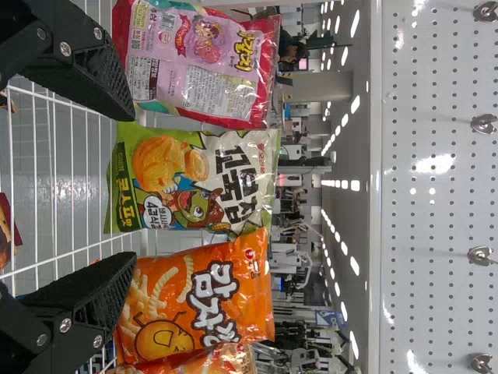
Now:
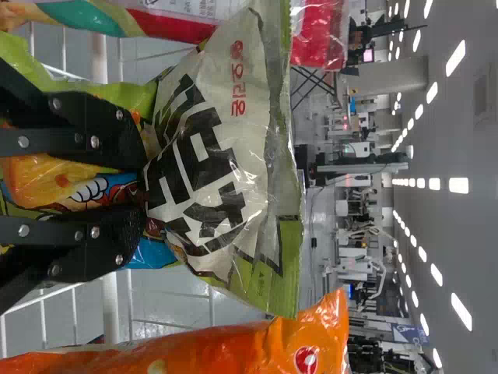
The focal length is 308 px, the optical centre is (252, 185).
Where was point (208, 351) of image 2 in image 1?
[209, 250]
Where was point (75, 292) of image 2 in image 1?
[131, 236]
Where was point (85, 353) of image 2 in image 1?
[149, 258]
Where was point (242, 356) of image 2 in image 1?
[223, 251]
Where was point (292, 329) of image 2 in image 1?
[243, 241]
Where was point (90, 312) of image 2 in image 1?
[135, 248]
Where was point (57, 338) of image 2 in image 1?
hidden
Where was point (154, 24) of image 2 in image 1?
[186, 112]
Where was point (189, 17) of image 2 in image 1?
[203, 111]
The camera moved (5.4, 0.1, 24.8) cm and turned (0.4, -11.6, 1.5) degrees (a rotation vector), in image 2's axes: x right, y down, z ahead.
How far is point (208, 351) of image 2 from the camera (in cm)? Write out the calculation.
Same point in image 1: (209, 250)
Lens distortion: small
With the camera's turn undone = (209, 250) rotated by (-0.4, 11.6, -1.5) degrees = (273, 252)
Shift in y = 252 - 351 = -99 px
Pixels from centre = 252 - 185 = 67 px
Depth = (focal length * move down - pixels from centre * move ahead) / shift = (308 * 0.1 - 67 * 24.8) / (-99) = (30.8 - 1661.6) / (-99) = -1630.8 / (-99) = 16.5 cm
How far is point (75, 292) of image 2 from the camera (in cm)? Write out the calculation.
Same point in image 1: (131, 236)
Lens distortion: small
With the camera's turn undone = (131, 236) rotated by (-0.4, 11.6, -1.5) degrees = (200, 238)
Shift in x = 200 - 75 = 125 px
Pixels from centre = 200 - 252 = -52 px
Depth = (focal length * move right - pixels from centre * move ahead) / shift = (308 * 5.4 - (-52) * 24.8) / 125 = (1663.2 - (-1289.6)) / 125 = 2952.8 / 125 = 23.6 cm
